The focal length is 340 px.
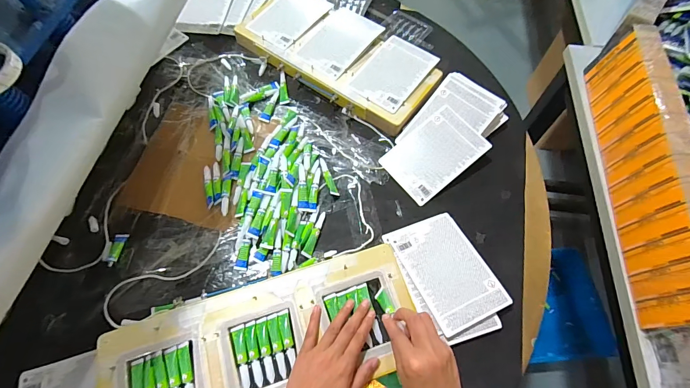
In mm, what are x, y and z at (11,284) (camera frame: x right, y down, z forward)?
(-386, 105, 393)

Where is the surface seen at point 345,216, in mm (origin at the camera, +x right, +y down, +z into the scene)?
(0, 40, 583)

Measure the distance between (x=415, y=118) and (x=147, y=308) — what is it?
1.796 feet

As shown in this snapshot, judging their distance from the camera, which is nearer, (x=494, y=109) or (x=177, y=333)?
(x=177, y=333)

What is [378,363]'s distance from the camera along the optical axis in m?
0.444

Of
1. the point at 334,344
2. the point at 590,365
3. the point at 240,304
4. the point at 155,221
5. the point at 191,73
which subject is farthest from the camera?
the point at 590,365

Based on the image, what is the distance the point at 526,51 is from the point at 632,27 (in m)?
1.438

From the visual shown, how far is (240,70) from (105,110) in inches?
11.84

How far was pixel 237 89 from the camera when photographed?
2.267 ft

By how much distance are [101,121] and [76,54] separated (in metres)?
0.088

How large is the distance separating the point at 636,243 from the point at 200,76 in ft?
2.749

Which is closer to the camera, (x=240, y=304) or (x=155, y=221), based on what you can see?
(x=240, y=304)

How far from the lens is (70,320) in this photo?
50.3 cm

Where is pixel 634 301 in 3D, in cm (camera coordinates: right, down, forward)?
(43.5, 16.2, 51.1)

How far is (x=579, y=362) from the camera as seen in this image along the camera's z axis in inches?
46.08

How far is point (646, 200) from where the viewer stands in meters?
0.520

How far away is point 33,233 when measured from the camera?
41.2 centimetres

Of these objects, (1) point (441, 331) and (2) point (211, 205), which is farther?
(2) point (211, 205)

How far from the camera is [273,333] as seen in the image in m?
0.469

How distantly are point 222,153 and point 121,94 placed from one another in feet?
0.566

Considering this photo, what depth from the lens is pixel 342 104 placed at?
2.174ft

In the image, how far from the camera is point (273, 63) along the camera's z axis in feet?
2.335

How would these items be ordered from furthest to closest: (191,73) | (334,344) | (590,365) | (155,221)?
(590,365), (191,73), (155,221), (334,344)
